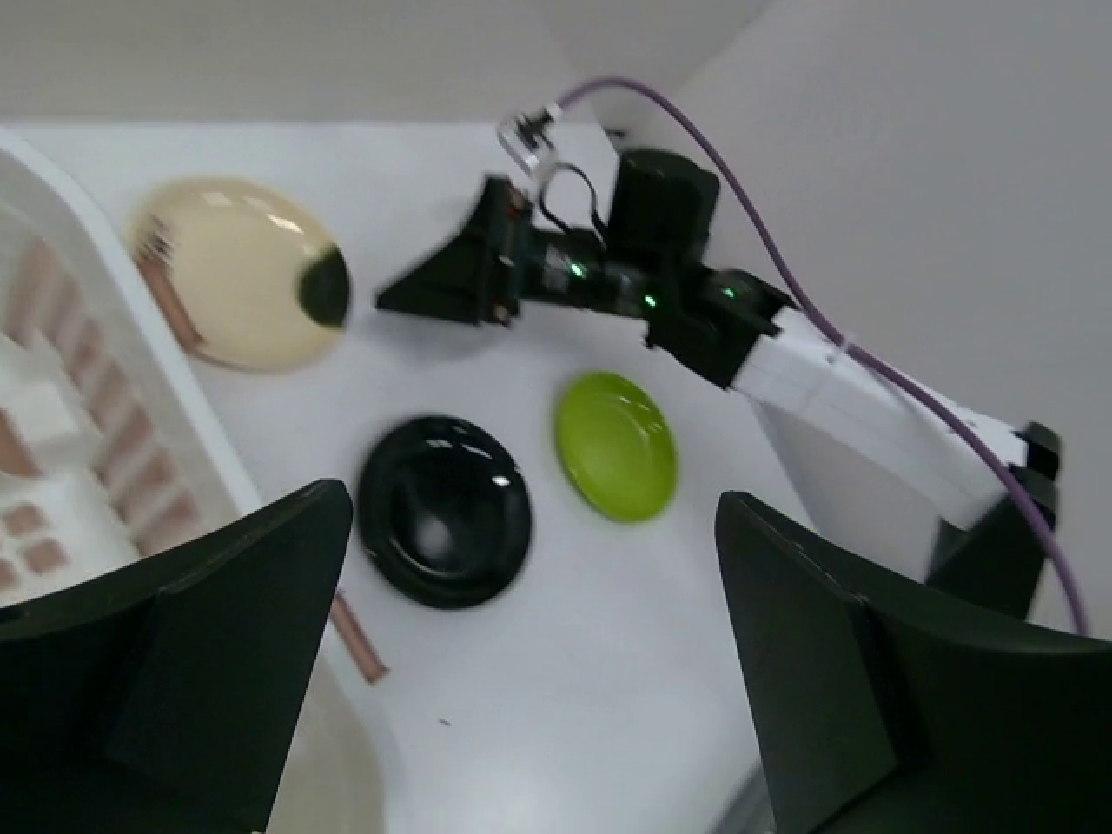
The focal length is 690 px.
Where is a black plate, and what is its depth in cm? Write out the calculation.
Location: (442, 503)
Endpoints: (443, 417), (443, 607)
Span in pixels = 607 - 417 = 190 px
True span ≈ 14.5 cm
Depth = focal length * true span / span in pixels = 690 * 14.5 / 190 = 52.7 cm
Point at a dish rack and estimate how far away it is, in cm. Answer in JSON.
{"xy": [122, 468], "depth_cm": 34.3}
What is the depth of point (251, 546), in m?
0.106
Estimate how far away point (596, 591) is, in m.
0.594
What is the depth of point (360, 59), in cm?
54.1
